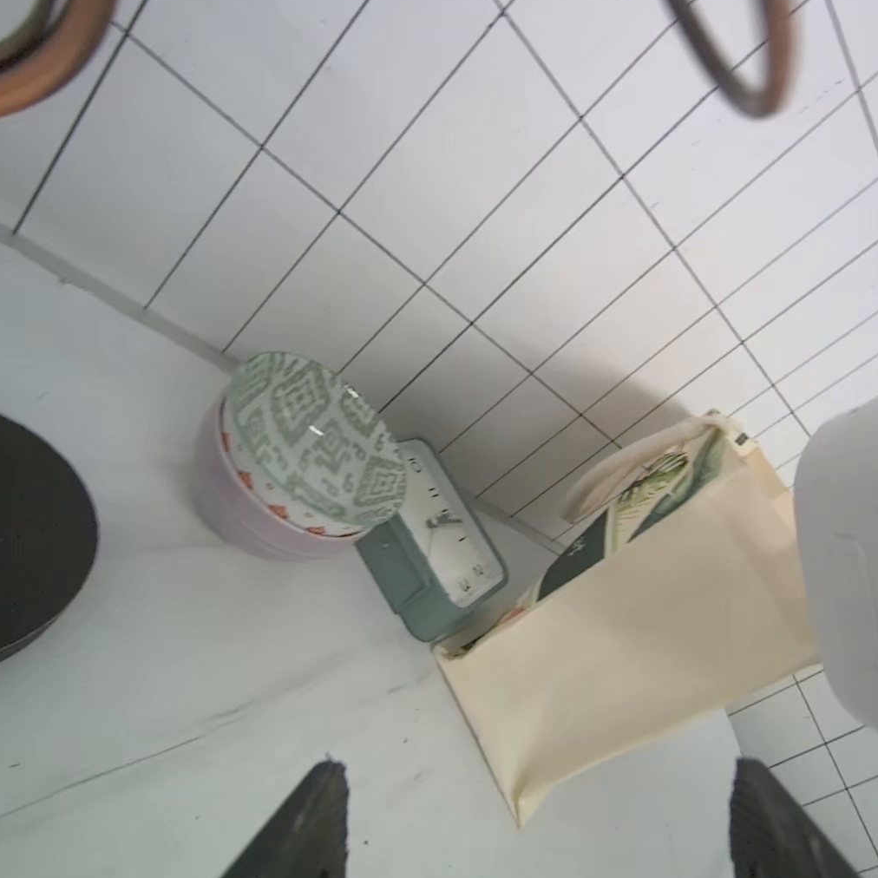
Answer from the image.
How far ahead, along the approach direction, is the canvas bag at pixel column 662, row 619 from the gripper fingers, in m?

0.237 metres

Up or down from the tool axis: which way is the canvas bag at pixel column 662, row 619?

Down

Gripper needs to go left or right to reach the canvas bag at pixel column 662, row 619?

Right

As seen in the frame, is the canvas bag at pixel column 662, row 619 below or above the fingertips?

Above

